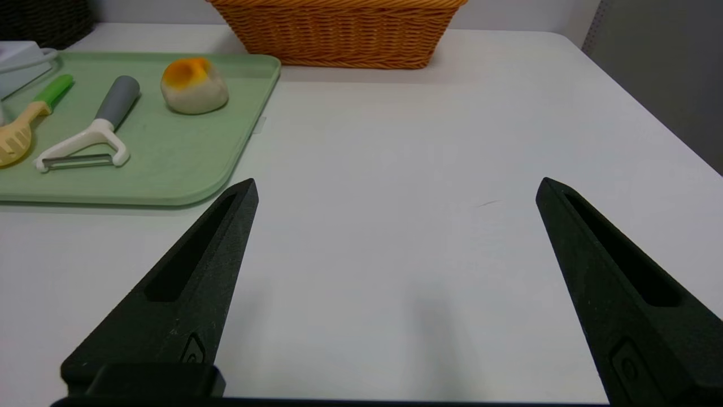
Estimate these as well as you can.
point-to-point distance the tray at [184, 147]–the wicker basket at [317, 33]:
20.5 cm
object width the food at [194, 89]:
5.9 cm
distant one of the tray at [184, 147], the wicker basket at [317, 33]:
the wicker basket
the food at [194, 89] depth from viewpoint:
34.3 cm
